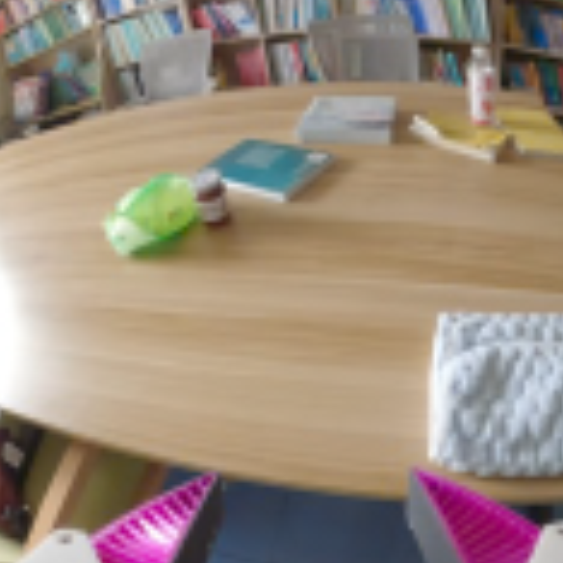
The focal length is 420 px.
- Let me know whether point x=262, y=257 is farther from the camera than 90 cm. Return a boolean.
- false
- Tell me the distance from the camera to point x=185, y=93. (in centimetres)
- 220.1 cm
- How far away does point x=199, y=305 sit from the point where this was shot? (in centimetres)
- 60.1 cm
